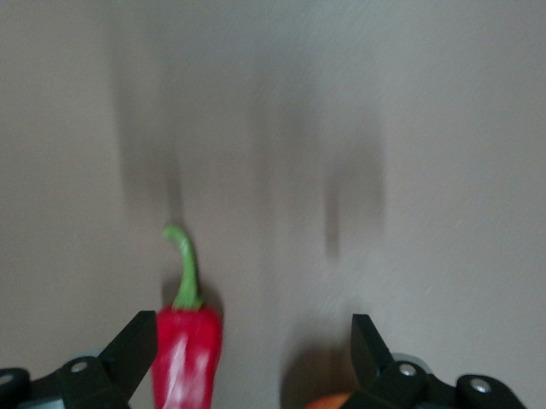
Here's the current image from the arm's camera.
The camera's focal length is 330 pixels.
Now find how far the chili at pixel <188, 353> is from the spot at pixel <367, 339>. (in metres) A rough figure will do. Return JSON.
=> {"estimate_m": 0.11}
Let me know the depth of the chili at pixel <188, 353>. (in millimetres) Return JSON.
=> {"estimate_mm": 188}
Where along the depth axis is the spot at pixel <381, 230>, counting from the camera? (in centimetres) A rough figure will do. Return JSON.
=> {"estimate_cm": 19}
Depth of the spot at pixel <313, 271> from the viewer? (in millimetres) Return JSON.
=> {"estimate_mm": 203}
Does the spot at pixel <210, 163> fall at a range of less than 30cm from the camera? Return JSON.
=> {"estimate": true}
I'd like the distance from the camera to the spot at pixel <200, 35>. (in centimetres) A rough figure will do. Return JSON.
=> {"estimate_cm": 19}
